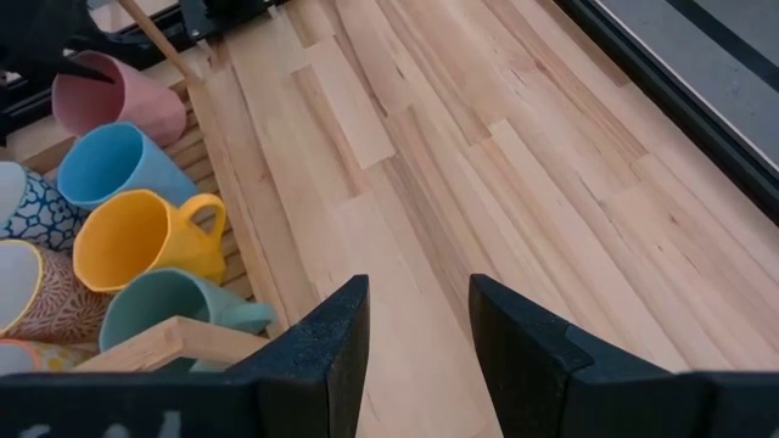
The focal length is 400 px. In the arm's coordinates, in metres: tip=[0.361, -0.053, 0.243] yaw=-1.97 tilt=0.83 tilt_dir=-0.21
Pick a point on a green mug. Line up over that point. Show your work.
Green mug: pixel (166, 293)
Spot straight below the gripper: (458, 372)
Gap right in the picture: about -0.220 m
Gap up in the picture: about 0.051 m
Picture right, in the arm's axes = (cos(yaw), sin(yaw)) = (cos(-1.97), sin(-1.97)) = (-0.389, -0.921)
Picture up, in the arm's axes = (-sin(yaw), cos(yaw)) = (0.921, -0.389)
Move = gap right * picture right + gap up * picture up = -0.220 * (-0.389, -0.921) + 0.051 * (0.921, -0.389) = (0.133, 0.183) m
New position = tip + move = (0.361, -0.053) + (0.133, 0.183) = (0.494, 0.130) m
Distance to move = sqrt(0.133^2 + 0.183^2) = 0.226 m
Already lined up (within 0.02 m)? 0.226 >= 0.02, so no
